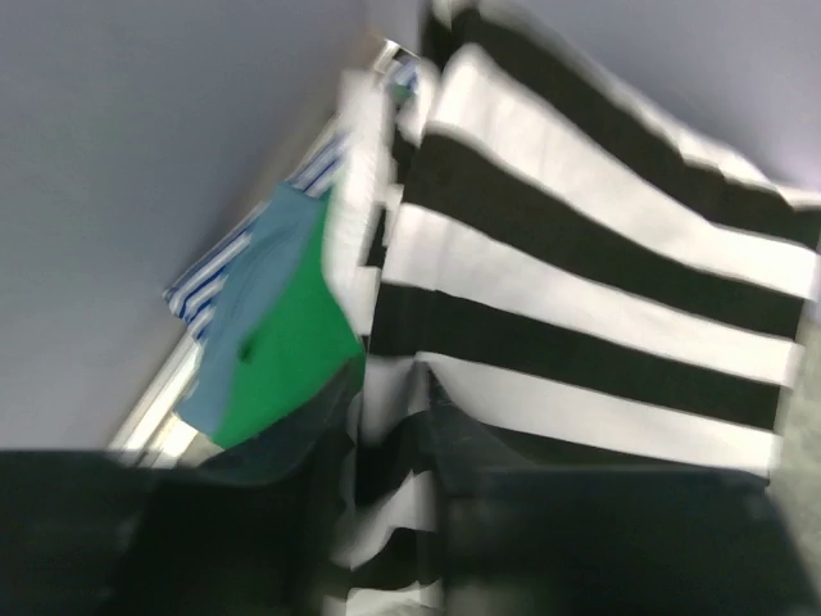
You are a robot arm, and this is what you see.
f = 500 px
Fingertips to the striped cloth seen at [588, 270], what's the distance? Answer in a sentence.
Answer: I estimate 9.6 cm.
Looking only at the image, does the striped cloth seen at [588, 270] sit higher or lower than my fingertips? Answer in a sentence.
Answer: The striped cloth seen at [588, 270] is higher in the image.
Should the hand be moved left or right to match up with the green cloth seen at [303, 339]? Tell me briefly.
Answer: My answer: left.
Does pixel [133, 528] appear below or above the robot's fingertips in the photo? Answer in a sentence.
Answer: In the photo, pixel [133, 528] is below the robot's fingertips.
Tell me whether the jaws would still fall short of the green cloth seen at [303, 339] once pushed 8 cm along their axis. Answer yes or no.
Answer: No.
